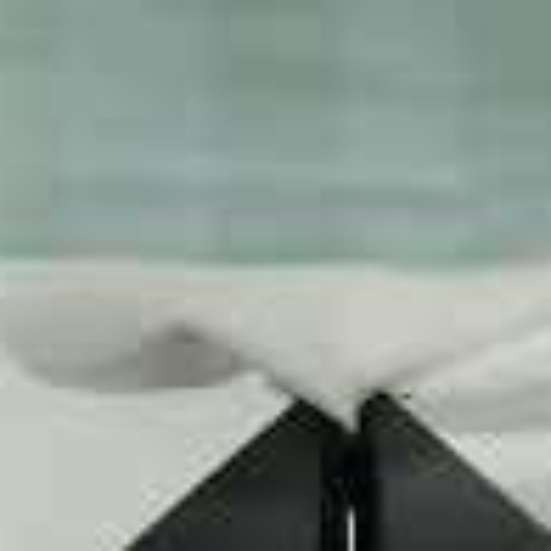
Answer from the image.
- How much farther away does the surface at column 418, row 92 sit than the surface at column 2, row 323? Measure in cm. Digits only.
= 5.5
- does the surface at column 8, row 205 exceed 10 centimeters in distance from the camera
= yes
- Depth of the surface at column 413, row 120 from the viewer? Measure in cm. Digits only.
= 37.4
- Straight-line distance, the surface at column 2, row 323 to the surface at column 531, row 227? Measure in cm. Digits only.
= 15.7
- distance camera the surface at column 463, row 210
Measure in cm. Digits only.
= 38.0
